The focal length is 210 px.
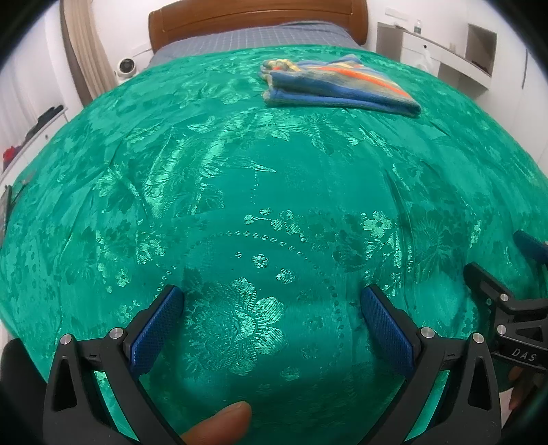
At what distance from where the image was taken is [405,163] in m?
0.13

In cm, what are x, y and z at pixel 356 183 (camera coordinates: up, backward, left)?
(2.6, -12.0, -5.2)

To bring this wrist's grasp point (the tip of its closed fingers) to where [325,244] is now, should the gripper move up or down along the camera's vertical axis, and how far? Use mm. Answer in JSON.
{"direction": "up", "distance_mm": 26}

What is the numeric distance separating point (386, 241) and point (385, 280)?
2.1 centimetres

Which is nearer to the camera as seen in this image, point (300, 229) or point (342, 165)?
point (300, 229)

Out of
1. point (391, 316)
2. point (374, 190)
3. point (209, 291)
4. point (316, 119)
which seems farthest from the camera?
point (316, 119)

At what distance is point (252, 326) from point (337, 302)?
40 mm

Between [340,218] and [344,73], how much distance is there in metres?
0.18

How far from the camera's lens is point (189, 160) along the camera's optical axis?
5.65 inches

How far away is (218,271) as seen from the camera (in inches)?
3.85

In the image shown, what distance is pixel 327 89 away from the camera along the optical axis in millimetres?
179

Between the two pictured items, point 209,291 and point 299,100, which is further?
point 299,100

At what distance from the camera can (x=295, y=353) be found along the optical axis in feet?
0.26

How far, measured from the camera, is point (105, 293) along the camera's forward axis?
92 millimetres

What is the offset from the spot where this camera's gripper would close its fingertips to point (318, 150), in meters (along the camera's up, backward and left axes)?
(0.088, -0.009, -0.034)

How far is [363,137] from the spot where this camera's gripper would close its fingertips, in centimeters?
13.1

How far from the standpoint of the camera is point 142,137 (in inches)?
7.00

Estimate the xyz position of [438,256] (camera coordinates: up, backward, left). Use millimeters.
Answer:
(-18, -89, -93)

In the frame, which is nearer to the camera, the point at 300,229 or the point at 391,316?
the point at 391,316

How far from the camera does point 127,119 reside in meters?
0.23

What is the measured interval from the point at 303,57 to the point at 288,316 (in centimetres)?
60.2

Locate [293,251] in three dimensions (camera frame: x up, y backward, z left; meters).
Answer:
(-0.012, -0.101, -0.011)

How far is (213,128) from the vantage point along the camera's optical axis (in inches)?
6.69

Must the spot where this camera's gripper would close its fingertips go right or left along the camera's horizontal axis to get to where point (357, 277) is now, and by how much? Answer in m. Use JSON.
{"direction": "right", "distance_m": 0.041}

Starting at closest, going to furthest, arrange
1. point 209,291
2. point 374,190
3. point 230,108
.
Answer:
point 209,291 → point 374,190 → point 230,108

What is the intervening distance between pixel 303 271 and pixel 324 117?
0.14 metres

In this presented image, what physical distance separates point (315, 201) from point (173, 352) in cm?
10.8
